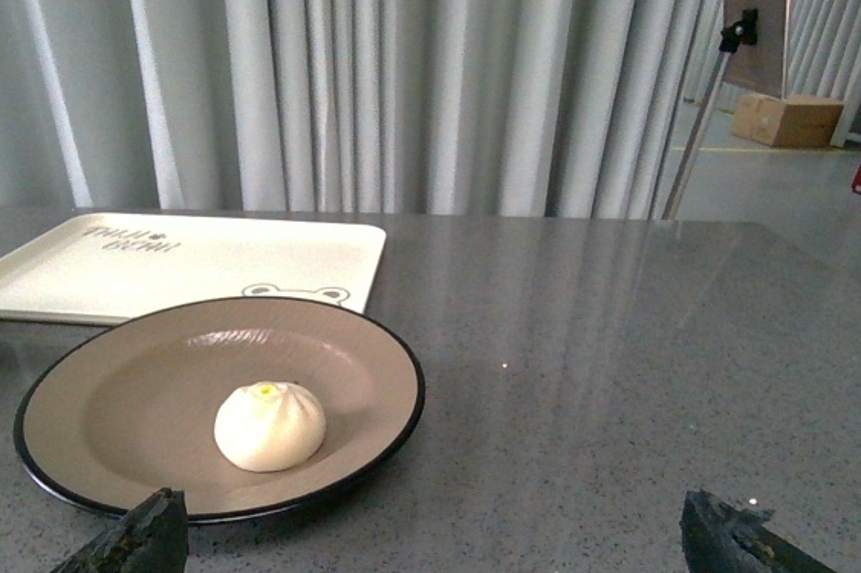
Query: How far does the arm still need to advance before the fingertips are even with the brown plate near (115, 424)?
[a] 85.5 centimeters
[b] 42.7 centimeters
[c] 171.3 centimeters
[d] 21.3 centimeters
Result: [d] 21.3 centimeters
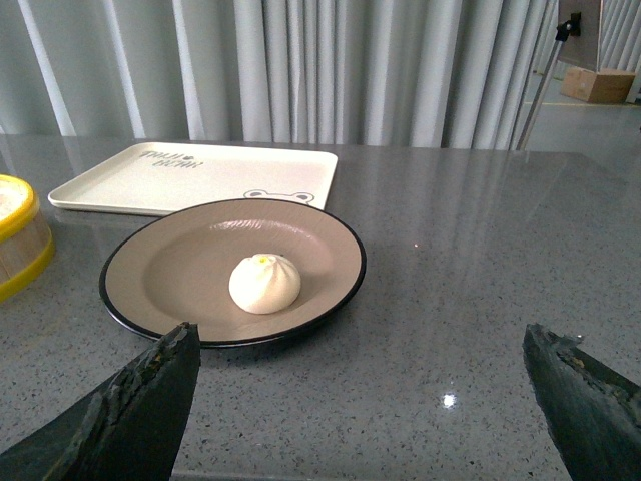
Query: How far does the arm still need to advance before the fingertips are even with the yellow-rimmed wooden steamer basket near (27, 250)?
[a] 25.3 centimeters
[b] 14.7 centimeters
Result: [a] 25.3 centimeters
